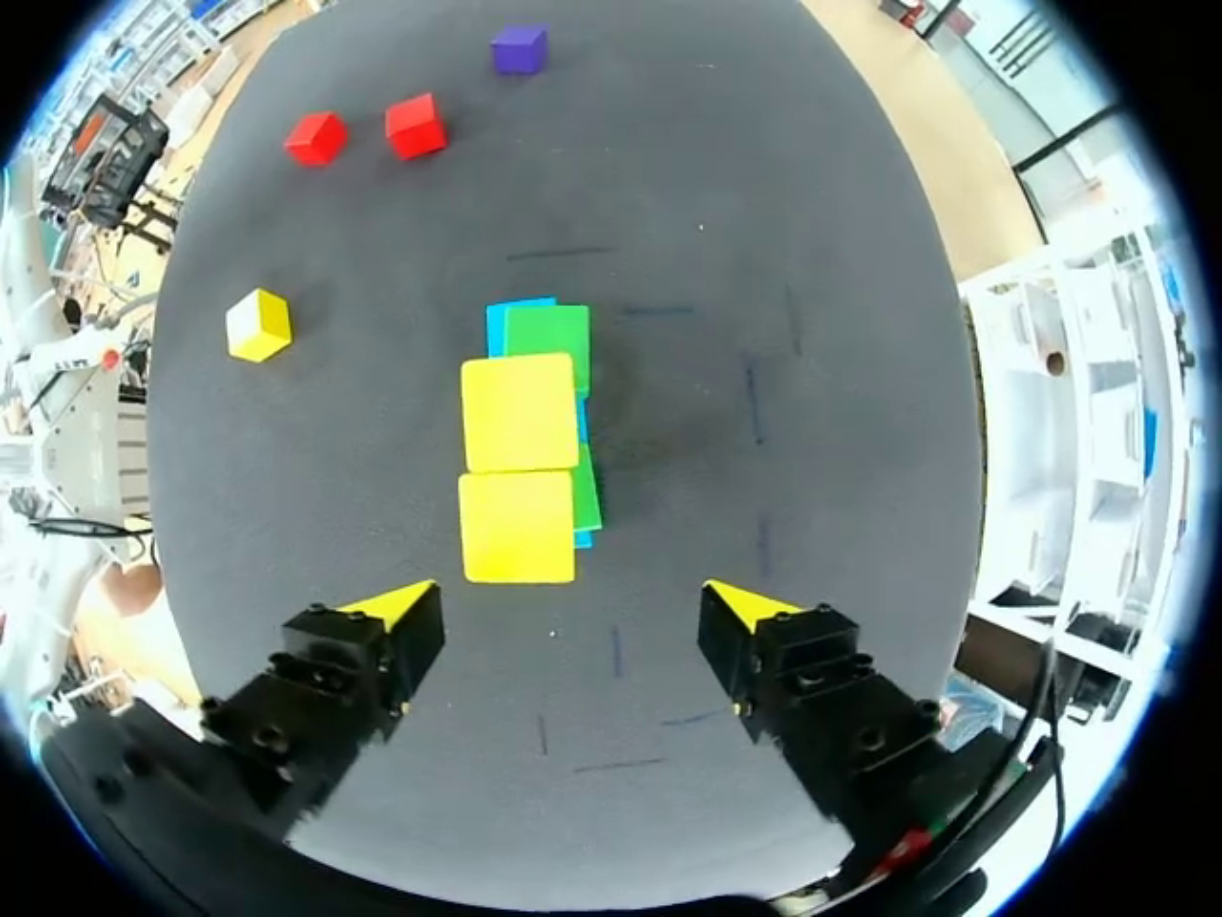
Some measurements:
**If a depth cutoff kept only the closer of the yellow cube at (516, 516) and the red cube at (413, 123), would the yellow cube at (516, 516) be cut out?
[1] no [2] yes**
1

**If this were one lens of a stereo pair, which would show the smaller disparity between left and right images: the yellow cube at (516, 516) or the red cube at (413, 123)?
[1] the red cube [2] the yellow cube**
1

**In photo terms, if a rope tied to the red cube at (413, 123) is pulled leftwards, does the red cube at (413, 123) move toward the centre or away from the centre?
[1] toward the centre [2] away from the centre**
2

